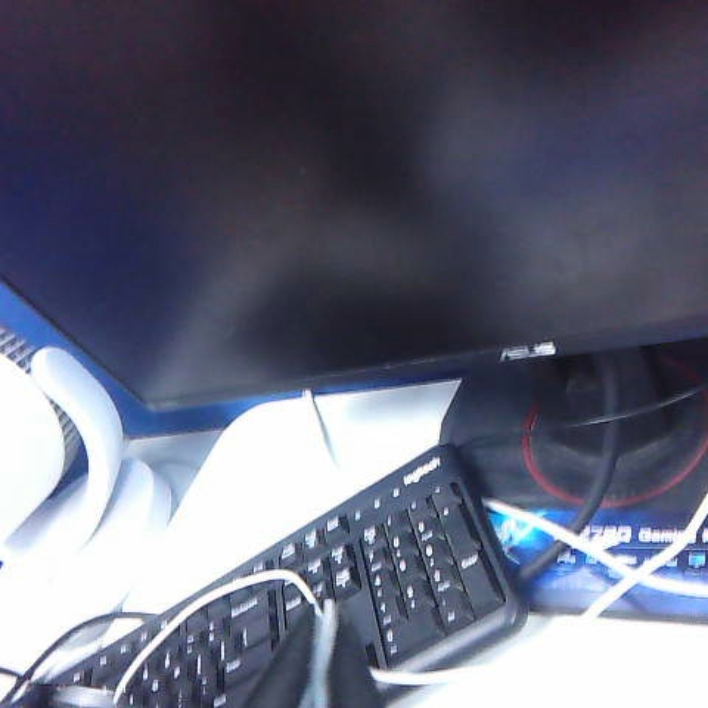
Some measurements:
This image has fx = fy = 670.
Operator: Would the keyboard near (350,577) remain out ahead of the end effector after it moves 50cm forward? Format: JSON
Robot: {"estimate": false}
